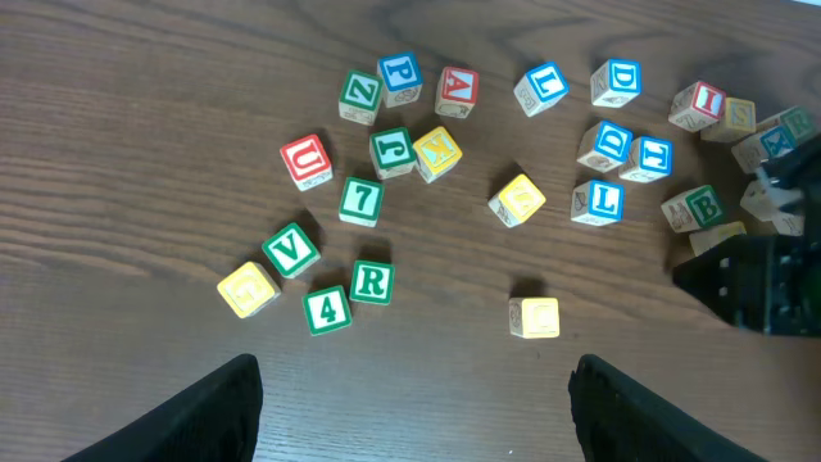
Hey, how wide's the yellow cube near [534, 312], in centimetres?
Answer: 4cm
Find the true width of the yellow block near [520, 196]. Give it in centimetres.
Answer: 3cm
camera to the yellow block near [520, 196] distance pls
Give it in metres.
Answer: 0.34m
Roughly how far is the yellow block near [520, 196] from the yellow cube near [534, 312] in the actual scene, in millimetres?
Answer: 92mm
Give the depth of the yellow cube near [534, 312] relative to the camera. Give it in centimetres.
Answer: 32cm
